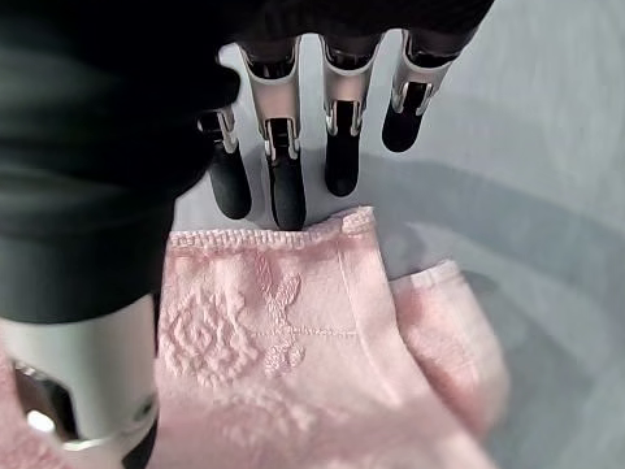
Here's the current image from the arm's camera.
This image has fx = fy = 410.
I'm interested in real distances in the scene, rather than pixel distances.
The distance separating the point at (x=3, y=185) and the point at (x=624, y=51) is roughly 0.306 metres.
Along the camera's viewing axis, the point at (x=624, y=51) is 0.243 metres out.
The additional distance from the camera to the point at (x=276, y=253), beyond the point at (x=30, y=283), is 0.128 metres.
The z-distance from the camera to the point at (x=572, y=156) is 0.251 metres.
